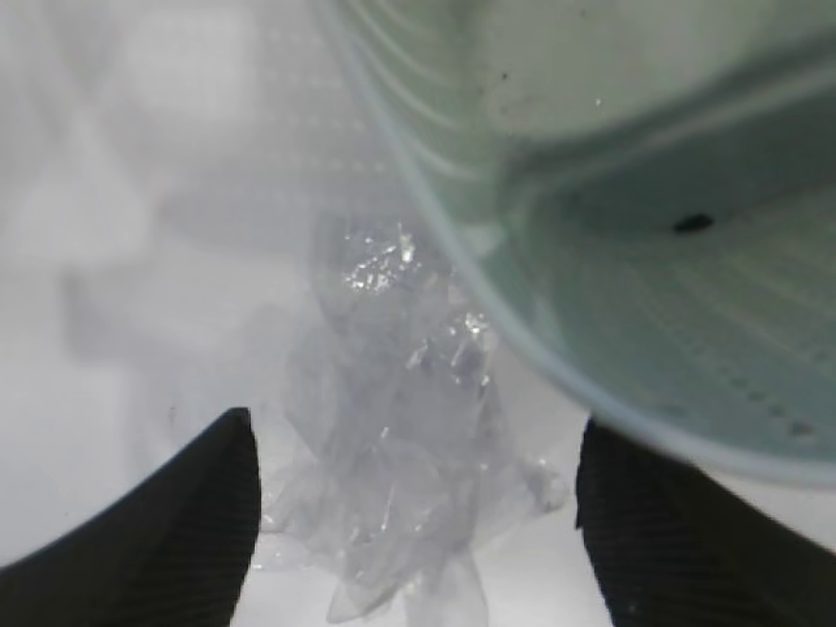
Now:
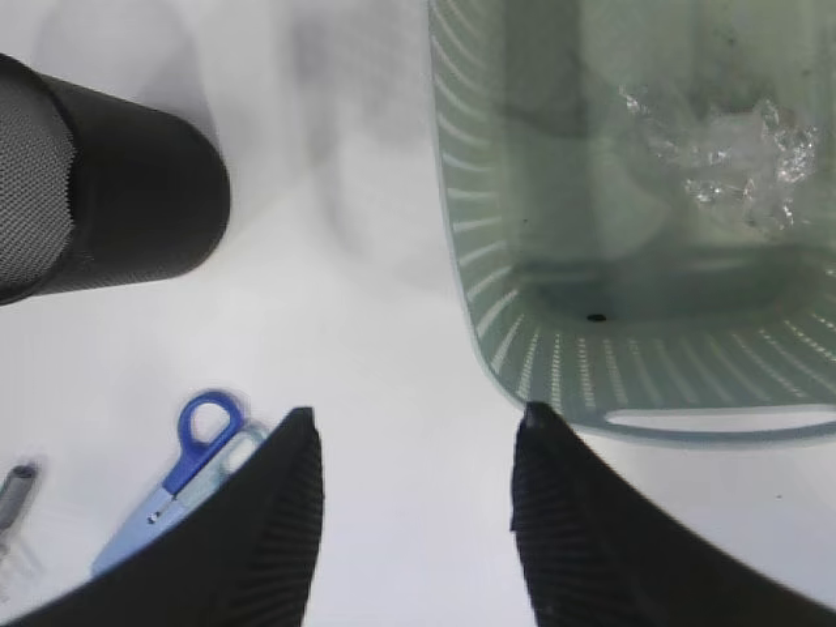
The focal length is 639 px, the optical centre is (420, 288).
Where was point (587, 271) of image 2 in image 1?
[647, 139]
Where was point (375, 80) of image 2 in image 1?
out of view
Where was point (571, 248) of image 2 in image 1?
[604, 105]
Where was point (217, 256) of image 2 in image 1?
out of view
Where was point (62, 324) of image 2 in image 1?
out of view
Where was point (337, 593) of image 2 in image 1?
out of view
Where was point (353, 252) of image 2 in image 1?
[196, 233]
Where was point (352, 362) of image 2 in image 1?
hidden
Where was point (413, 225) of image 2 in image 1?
[293, 149]
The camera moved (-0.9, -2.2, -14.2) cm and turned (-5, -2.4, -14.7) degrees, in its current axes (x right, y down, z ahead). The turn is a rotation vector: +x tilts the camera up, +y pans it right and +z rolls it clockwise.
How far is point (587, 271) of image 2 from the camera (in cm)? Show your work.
In image 1: (647, 139)
Lens distortion: small
With the camera's turn undone = (647, 139) rotated by (5, 2.4, 14.7) degrees = (721, 145)
Parallax in x = 721 - 587 = 134 px
Pixels from centre = 721 - 420 = 301 px
Depth = (focal length * move right - pixels from centre * move ahead) / parallax = (639 * (-0.9) - 301 * (-14.2)) / 134 = (-575.1 - (-4274.2)) / 134 = 3699.1 / 134 = 27.6 cm
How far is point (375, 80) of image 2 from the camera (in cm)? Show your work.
In image 1: out of view, so can't triangulate
Estimated depth: about 28.5 cm
